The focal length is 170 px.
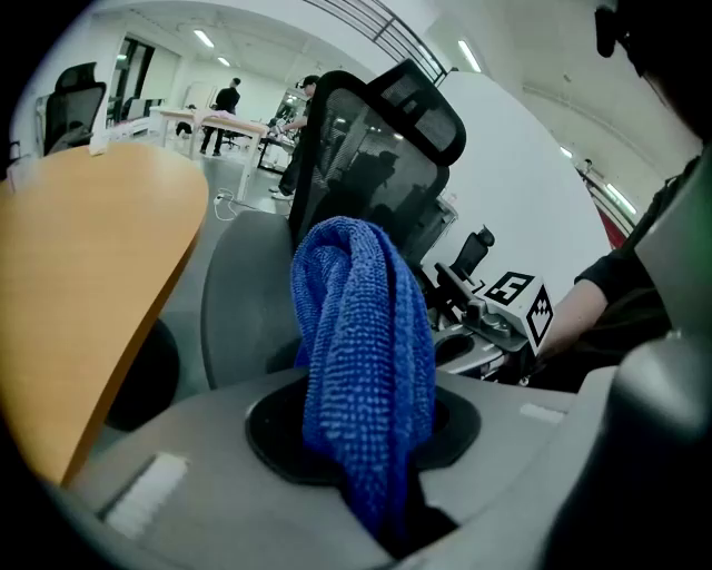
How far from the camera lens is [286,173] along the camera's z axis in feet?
5.879

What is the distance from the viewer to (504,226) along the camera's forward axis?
1609 mm

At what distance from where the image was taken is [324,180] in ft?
1.295

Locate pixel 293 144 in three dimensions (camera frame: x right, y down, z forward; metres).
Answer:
(-1.126, -2.347, 2.315)

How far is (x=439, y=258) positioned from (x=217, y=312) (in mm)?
2527

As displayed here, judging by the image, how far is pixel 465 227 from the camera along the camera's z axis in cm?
197.4

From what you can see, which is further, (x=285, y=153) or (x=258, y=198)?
(x=285, y=153)

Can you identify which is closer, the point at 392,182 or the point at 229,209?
the point at 392,182

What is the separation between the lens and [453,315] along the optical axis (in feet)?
6.781

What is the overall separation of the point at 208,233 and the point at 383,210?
1.385 meters

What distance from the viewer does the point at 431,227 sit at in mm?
1703

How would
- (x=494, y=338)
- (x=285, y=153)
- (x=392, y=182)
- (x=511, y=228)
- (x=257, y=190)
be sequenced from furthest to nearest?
(x=285, y=153), (x=257, y=190), (x=511, y=228), (x=392, y=182), (x=494, y=338)

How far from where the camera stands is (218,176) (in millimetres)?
1598

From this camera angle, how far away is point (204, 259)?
917 mm

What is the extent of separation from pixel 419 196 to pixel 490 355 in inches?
21.29

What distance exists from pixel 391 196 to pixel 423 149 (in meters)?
0.187

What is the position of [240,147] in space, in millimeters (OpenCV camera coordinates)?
(-2927, -3304, 2996)
